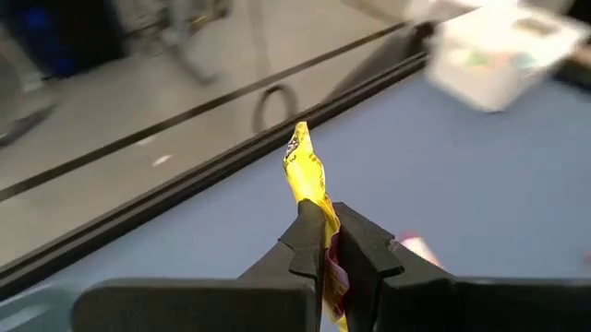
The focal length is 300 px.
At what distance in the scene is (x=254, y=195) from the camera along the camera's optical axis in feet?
1.054

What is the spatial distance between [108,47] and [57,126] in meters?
0.695

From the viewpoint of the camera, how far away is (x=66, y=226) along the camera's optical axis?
1212 mm

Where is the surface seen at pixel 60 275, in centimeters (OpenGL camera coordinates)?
(-20.7, -9.3, -25.8)

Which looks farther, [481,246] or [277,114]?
[277,114]

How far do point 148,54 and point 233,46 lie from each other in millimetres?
606

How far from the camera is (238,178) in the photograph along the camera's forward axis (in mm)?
336

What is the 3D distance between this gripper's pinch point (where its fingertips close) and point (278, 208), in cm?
20.6

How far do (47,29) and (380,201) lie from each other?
224.5cm

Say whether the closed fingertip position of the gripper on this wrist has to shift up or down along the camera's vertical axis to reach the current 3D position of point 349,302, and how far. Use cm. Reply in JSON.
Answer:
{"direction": "down", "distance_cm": 1.8}

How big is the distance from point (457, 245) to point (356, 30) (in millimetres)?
2559

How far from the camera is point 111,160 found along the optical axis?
1.459 meters

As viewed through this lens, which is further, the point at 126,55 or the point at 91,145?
the point at 126,55

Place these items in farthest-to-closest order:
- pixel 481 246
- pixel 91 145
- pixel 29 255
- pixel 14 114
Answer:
pixel 14 114 → pixel 91 145 → pixel 481 246 → pixel 29 255

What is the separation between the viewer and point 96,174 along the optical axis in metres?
1.394

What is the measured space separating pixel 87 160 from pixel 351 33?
82.23 inches

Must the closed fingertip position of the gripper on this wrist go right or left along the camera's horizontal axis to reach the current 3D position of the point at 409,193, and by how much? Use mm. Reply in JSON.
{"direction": "right", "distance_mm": 114}

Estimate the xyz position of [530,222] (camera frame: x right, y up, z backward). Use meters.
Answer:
(0.247, -0.057, -0.314)

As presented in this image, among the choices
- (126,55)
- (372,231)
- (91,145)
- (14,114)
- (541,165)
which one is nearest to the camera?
(372,231)

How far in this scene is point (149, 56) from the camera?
83.08 inches

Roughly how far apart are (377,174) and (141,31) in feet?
8.468

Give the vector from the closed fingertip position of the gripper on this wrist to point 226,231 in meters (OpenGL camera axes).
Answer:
(-0.080, -0.043, -0.183)

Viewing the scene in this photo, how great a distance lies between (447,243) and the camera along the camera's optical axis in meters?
0.294

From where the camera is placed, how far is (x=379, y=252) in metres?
0.068

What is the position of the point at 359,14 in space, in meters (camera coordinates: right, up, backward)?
(0.566, 1.414, -2.719)

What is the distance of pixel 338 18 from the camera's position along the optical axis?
263.8 cm

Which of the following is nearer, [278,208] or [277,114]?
[278,208]
